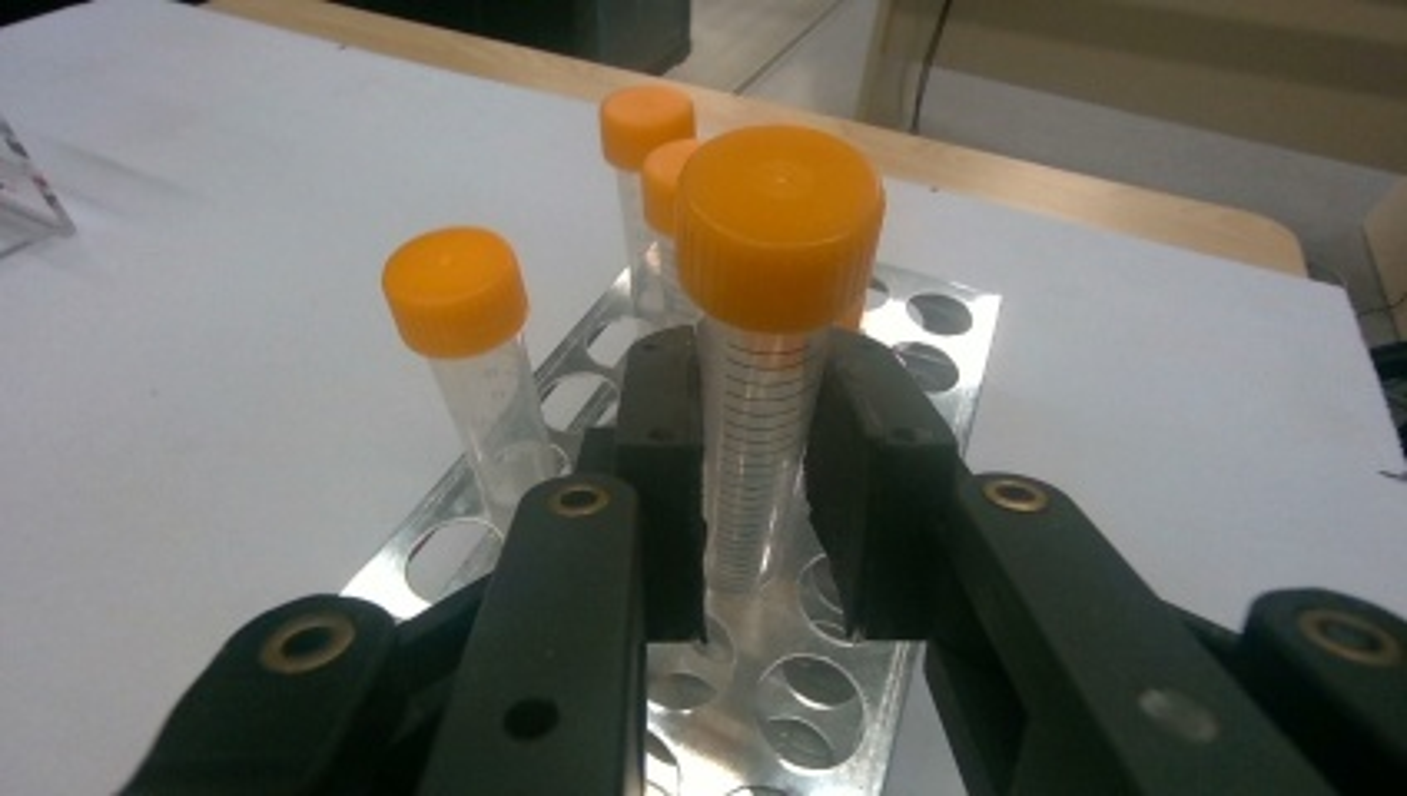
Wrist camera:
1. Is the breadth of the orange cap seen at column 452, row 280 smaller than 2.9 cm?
Yes.
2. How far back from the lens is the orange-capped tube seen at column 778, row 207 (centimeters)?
Approx. 6.0 cm.
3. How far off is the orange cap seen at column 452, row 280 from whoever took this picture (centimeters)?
Approx. 10.8 cm.
